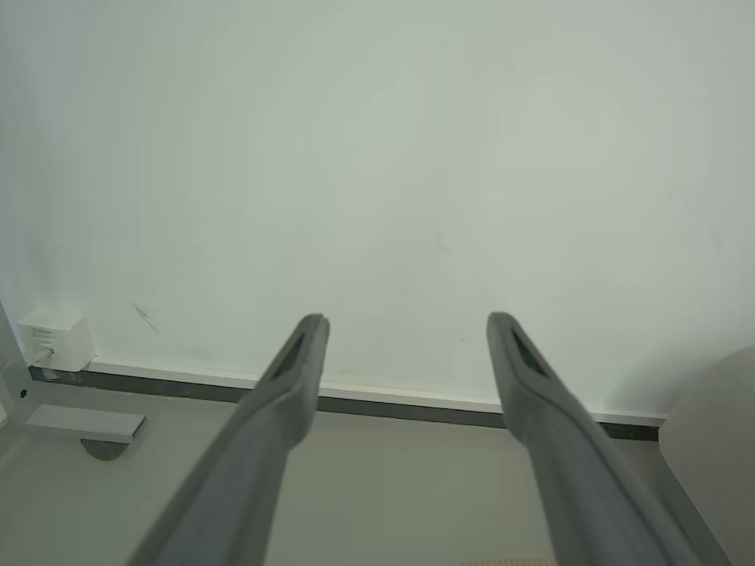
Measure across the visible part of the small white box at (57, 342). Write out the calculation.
Physical size ≈ 10.2 cm
Edges: (57, 309), (57, 369)
Size in the image = 369 - 309 = 60 px
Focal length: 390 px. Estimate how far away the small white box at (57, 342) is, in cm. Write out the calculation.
Distance from the camera = focal length * physical size / size in the image = 390 * 10.2 / 60 = 66.3 cm
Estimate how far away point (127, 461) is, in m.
0.614
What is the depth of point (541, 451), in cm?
7.5
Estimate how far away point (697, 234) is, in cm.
59.0
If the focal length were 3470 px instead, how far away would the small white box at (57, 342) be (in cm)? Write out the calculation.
Distance from the camera = focal length * physical size / size in the image = 3470 * 10.2 / 60 = 589.9 cm
